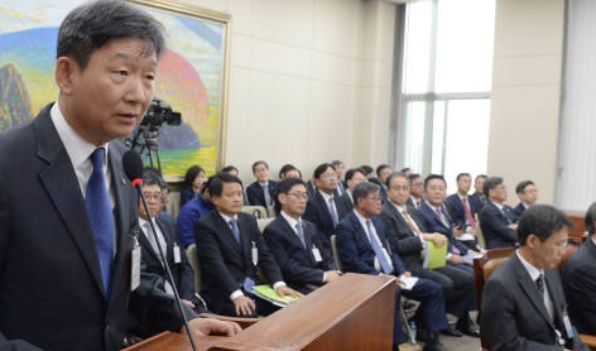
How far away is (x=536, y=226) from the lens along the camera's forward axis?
114 inches

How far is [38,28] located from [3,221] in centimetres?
614

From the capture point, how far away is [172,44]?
7757mm

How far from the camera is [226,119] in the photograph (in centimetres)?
843

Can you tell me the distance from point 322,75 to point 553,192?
397 cm

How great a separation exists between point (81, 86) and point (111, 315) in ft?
1.40

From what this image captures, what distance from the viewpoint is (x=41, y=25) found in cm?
646

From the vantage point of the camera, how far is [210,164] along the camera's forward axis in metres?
8.26

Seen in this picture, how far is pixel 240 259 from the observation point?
433cm

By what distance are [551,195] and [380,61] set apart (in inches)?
139

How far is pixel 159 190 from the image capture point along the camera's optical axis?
12.8ft

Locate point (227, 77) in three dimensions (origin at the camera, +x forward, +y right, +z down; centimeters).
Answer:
(837, -96, -133)

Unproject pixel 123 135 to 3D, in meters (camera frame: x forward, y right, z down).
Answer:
(1.10, -0.32, -0.07)

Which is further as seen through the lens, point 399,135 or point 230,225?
point 399,135

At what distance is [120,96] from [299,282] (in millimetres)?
3756

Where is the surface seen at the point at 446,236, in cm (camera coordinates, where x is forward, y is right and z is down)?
(598, 143, 60)

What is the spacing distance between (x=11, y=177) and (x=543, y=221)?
2497mm

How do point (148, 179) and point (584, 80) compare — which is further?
point (584, 80)

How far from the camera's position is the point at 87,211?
3.60ft

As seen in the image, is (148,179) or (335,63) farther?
(335,63)

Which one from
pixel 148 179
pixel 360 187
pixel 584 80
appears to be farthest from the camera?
pixel 584 80

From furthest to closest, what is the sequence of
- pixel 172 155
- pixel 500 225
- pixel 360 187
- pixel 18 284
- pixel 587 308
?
pixel 172 155, pixel 500 225, pixel 360 187, pixel 587 308, pixel 18 284

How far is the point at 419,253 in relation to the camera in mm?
5277
